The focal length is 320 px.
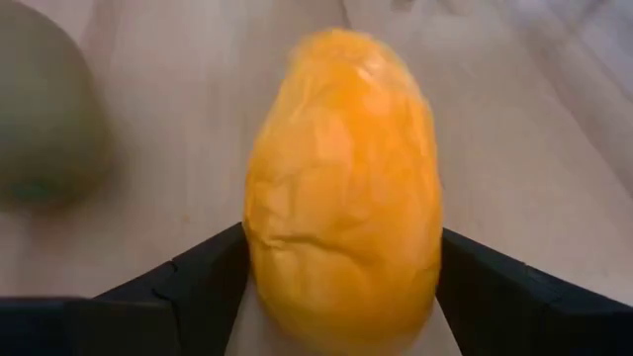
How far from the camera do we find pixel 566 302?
0.190 ft

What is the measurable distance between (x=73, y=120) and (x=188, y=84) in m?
0.066

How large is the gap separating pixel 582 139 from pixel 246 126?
0.174 metres

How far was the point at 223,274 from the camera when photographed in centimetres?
8.0

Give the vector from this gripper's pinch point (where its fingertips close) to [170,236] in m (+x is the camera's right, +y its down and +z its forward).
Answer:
(-0.061, 0.001, 0.002)

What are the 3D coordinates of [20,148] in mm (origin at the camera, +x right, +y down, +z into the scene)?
(-76, -8, 81)

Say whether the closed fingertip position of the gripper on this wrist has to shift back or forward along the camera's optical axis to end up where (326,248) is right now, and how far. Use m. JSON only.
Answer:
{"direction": "back", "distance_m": 0.029}

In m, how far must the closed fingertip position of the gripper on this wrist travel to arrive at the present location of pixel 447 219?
0.049

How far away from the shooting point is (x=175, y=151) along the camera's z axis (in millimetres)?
129

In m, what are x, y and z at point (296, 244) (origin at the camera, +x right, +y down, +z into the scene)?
(-0.005, 0.017, 0.082)

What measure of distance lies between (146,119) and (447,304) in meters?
0.133

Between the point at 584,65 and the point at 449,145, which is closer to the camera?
the point at 449,145

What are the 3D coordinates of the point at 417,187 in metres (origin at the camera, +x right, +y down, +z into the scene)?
(0.028, 0.002, 0.085)

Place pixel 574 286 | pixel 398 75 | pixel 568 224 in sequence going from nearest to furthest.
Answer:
1. pixel 574 286
2. pixel 398 75
3. pixel 568 224

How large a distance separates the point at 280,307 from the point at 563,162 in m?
0.157

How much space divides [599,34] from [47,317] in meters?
0.329

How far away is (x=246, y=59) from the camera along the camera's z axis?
0.536 feet

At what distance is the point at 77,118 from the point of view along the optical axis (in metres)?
0.091

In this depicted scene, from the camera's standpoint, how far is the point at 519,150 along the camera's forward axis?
0.157 meters

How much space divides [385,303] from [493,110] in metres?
0.137

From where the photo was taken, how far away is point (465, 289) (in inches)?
3.22

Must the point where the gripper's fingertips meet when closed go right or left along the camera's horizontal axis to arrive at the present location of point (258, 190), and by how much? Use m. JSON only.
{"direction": "left", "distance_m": 0.027}

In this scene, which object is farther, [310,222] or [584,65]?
[584,65]

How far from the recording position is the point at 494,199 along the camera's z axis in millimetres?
139

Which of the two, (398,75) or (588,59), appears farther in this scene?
(588,59)

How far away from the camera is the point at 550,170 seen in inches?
6.03

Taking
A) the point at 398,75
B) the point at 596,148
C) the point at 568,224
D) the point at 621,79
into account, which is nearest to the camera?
the point at 398,75
